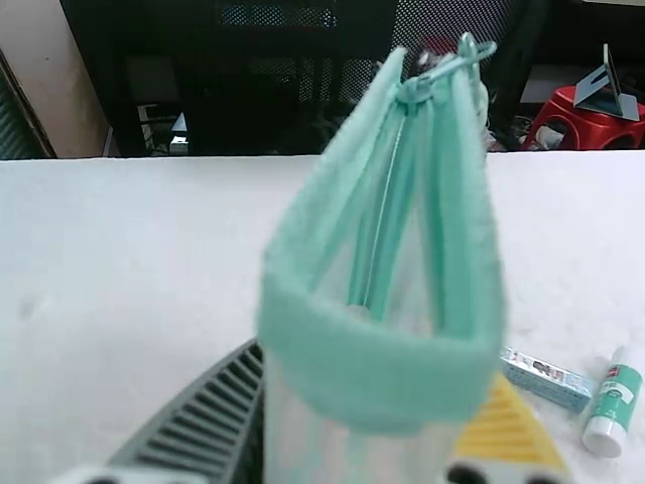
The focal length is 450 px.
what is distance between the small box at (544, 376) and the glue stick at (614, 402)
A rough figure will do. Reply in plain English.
About 4 cm apart.
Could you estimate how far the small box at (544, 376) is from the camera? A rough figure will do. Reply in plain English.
Depth: 28 cm.
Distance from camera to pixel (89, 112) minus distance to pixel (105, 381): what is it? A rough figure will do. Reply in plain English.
88 cm, approximately.
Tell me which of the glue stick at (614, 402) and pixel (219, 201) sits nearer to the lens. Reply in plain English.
The glue stick at (614, 402) is nearer the lens.
